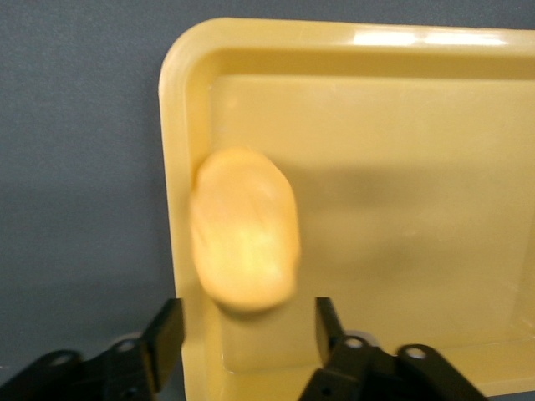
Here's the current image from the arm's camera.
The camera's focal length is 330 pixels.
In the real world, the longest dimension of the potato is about 9.0 cm.
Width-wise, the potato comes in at 5.4 cm.
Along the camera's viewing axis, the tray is 21.9 cm out.
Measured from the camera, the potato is 15.6 cm away.
